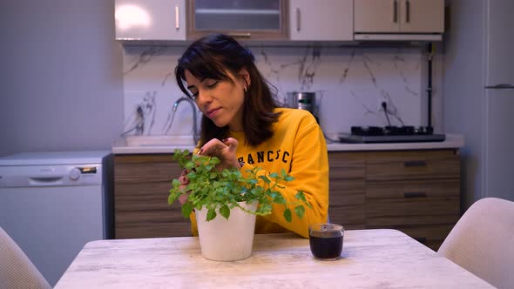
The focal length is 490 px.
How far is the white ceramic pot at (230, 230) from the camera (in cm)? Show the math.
Opposite edges: (195, 218), (256, 218)
Real span ≈ 12.5 cm
Span in pixels = 256 - 195 = 61 px
Distance from the camera = focal length · real span / span in pixels = 490 · 12.5 / 61 = 100.4 cm
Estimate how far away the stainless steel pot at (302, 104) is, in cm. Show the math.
Opposite edges: (286, 104), (317, 104)
Real span ≈ 20.7 cm
Span in pixels = 317 - 286 = 31 px
Distance from the camera = focal length · real span / span in pixels = 490 · 20.7 / 31 = 327.2 cm
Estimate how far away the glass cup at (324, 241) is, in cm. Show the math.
Opposite edges: (326, 223), (326, 260)
Real span ≈ 7.6 cm
Span in pixels = 260 - 223 = 37 px
Distance from the camera = focal length · real span / span in pixels = 490 · 7.6 / 37 = 100.6 cm
